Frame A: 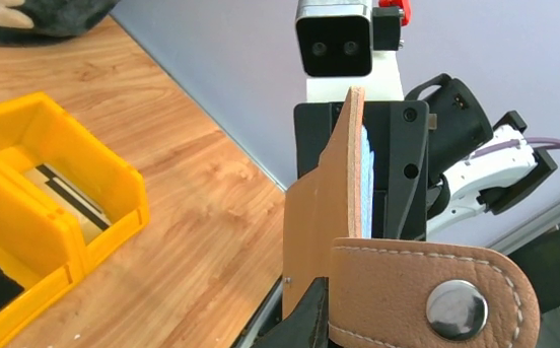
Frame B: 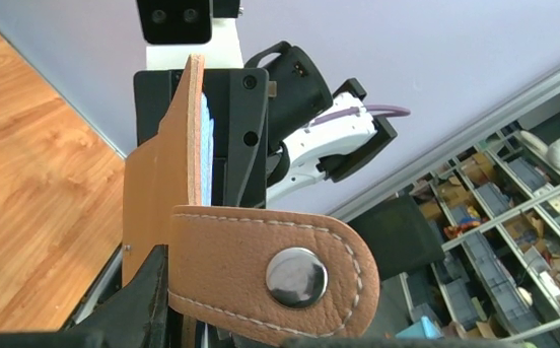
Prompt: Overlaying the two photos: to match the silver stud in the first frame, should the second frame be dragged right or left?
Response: right

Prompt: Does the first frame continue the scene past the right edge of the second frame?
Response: no

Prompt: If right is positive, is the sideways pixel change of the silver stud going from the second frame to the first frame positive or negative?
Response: positive

